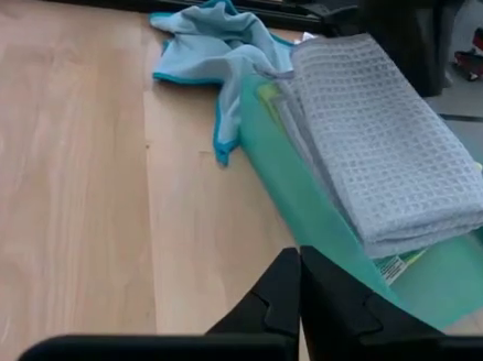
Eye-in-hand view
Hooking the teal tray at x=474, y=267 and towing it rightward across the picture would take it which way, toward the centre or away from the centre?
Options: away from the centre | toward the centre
away from the centre
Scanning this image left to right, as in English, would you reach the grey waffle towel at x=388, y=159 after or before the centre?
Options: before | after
after
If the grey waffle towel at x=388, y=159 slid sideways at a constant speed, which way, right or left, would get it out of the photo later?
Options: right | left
left
